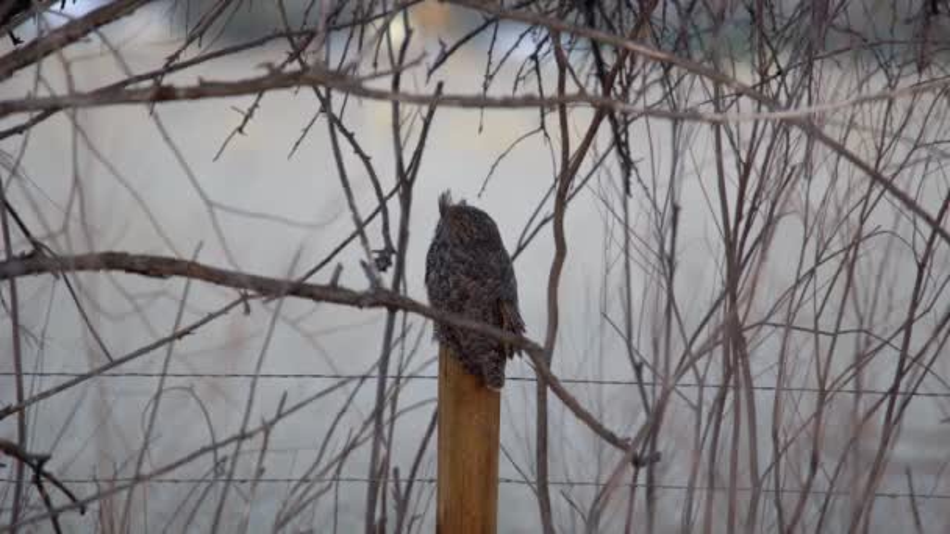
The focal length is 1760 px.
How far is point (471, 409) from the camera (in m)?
4.205
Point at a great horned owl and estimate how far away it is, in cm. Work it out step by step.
Location: (472, 288)
Edges: (447, 192), (492, 388)
Apparent size = √((492 − 447)² + (388 − 192)²) = 201 px
Actual size ≈ 48.0 cm
Depth = focal length × actual size / apparent size = 1760 × 48.0 / 201 = 420.3 cm
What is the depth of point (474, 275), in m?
4.198
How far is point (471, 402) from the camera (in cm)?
420.1
